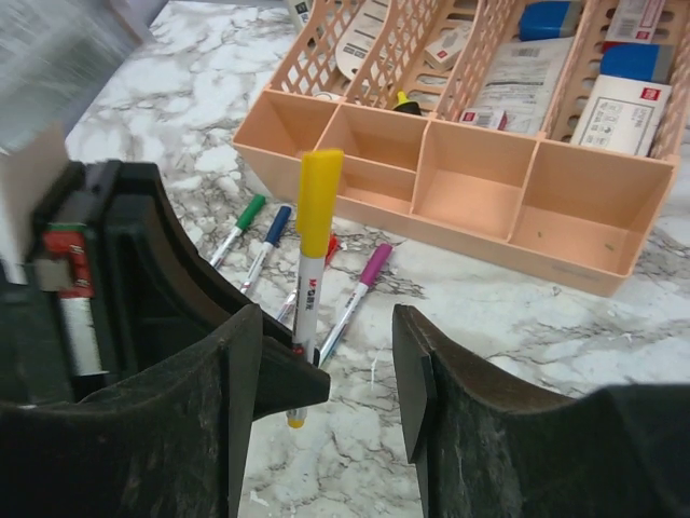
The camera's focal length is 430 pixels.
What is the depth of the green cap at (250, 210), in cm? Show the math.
Actual size ~ 4.0 cm
Edges: (239, 227), (262, 196)
Size in pixels = sqrt((262 - 239)**2 + (227 - 196)**2) = 39 px
Distance from the camera = focal length * actual size / size in pixels = 430 * 4.0 / 39 = 44.1 cm
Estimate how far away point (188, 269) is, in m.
0.163
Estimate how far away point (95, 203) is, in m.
0.119
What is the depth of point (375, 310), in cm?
36.7
